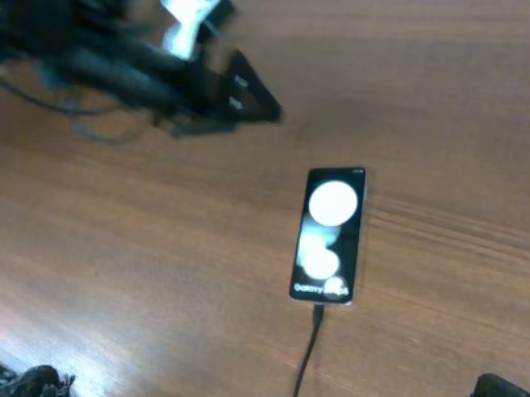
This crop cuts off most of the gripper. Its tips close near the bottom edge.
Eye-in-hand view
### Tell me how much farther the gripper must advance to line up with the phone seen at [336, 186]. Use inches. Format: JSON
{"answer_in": 16.2}

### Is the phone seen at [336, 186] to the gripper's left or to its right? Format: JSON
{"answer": "right"}

